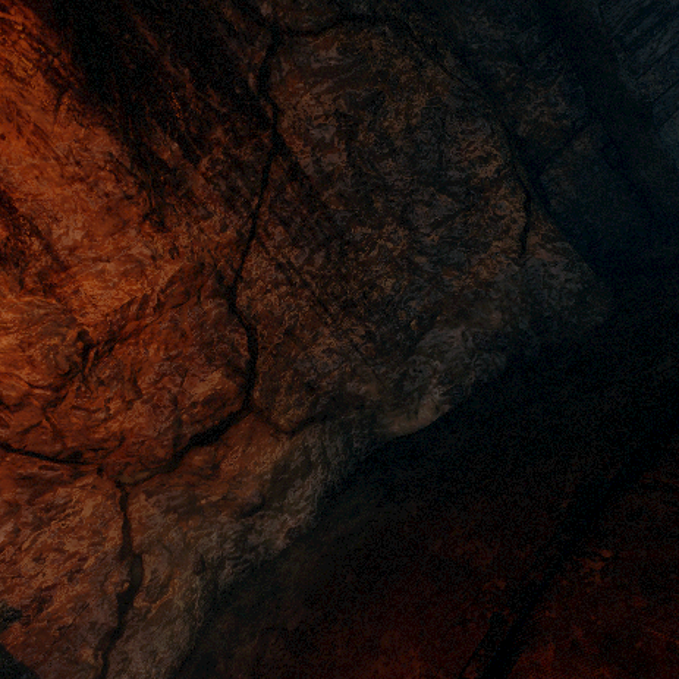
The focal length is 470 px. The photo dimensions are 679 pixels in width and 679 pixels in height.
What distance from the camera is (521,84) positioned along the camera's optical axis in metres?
4.65

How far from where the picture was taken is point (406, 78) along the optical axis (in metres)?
4.04

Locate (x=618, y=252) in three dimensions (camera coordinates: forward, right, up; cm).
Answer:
(506, 281, 89)

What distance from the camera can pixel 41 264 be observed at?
110 inches

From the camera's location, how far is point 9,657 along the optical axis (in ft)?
9.82

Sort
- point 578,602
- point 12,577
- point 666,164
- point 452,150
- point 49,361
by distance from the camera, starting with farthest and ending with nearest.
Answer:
point 666,164 > point 452,150 > point 12,577 > point 49,361 > point 578,602

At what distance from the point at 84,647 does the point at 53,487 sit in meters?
1.15

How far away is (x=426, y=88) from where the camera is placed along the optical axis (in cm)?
409

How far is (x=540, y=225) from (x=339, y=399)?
7.81ft

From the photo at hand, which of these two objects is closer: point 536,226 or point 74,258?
point 74,258

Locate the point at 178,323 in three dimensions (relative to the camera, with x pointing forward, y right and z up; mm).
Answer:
(3214, -1149, 117)

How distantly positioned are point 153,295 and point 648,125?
4.53 m

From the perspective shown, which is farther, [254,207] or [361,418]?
[361,418]

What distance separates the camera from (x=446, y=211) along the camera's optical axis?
424 cm

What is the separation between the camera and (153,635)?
3470mm

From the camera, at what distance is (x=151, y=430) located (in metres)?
3.23

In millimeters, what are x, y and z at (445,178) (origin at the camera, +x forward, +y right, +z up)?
(4194, 909, 1428)

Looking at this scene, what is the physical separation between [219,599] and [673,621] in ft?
10.2

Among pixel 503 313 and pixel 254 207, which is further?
pixel 503 313

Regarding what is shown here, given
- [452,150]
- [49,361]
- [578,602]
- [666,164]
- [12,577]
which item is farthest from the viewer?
[666,164]

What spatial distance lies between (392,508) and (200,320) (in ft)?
6.80

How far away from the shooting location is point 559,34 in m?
4.32

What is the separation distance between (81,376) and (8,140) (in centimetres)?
153
